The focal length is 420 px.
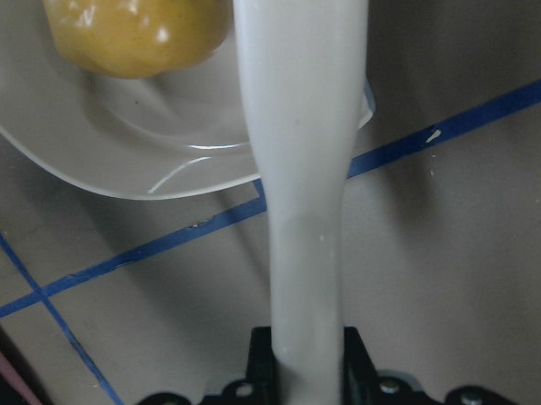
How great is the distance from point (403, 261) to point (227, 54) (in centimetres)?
15.0

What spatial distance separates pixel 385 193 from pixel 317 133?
11.3 cm

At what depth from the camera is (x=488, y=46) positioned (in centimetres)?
18.6

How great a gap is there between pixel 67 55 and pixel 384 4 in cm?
14.8

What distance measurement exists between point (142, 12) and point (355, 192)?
0.137 meters

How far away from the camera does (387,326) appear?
26.1cm

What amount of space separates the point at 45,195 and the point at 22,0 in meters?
0.133

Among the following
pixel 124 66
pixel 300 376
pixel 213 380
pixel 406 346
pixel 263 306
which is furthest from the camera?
pixel 213 380

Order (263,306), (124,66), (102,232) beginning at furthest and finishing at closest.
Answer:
1. (102,232)
2. (263,306)
3. (124,66)

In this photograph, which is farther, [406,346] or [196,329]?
[196,329]

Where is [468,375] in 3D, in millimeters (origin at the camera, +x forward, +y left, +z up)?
(256, -121, -106)

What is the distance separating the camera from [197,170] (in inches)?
8.84

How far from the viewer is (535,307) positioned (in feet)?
0.742

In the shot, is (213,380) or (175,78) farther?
(213,380)

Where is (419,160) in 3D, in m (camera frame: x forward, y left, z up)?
(0.215, -0.076, 0.022)

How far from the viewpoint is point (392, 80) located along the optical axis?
0.205 metres

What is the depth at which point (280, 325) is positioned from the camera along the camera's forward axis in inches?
5.39

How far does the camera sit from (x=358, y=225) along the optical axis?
0.789 feet

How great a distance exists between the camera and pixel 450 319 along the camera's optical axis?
0.245 metres

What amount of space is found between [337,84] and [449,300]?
169mm

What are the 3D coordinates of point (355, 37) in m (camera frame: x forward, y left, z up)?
(0.125, -0.025, 0.049)

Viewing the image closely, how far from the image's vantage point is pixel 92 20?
174 millimetres

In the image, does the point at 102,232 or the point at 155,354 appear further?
the point at 155,354
